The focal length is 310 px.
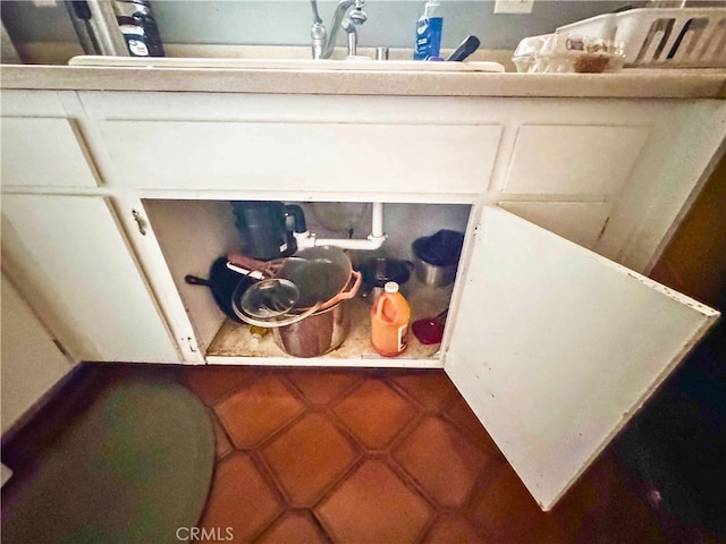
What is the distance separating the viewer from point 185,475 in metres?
0.76

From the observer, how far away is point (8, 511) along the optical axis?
2.27 feet

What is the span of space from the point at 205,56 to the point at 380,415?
4.16ft

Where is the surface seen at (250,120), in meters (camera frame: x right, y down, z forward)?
(-0.21, -0.29, 0.58)

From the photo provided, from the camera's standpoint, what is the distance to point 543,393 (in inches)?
23.3

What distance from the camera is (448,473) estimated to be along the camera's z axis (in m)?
0.77

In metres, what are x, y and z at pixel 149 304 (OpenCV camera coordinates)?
(-0.56, 0.08, 0.80)

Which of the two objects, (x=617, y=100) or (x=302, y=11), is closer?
(x=617, y=100)

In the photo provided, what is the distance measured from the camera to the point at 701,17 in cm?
67

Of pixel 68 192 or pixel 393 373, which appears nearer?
pixel 68 192

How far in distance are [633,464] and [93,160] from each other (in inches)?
55.9

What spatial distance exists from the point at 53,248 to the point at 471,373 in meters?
1.07

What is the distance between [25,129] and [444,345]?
1.05m

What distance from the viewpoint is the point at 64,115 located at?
0.58m

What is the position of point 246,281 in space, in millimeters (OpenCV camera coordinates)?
(-363, 30, 954)

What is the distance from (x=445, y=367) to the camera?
92cm

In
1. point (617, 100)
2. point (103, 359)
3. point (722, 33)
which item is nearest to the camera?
point (617, 100)

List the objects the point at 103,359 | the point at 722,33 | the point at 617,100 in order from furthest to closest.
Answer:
1. the point at 103,359
2. the point at 722,33
3. the point at 617,100

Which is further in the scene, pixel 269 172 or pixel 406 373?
pixel 406 373

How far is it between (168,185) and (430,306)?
0.88 m

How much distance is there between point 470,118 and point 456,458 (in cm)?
81

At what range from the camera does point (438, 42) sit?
0.85 meters

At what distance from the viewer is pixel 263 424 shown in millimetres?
869
